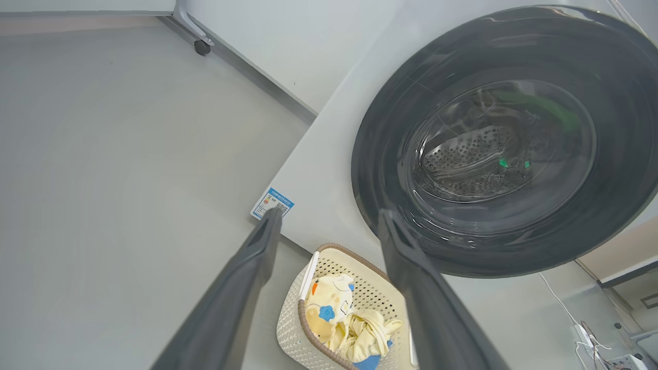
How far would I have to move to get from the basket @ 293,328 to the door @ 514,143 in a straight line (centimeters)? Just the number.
50.7
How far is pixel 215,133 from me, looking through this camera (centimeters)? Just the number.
78.7
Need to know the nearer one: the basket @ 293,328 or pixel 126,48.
basket @ 293,328
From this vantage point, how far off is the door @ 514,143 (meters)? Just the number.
0.442
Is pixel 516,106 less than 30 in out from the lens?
yes
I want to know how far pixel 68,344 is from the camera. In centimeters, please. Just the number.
33.6
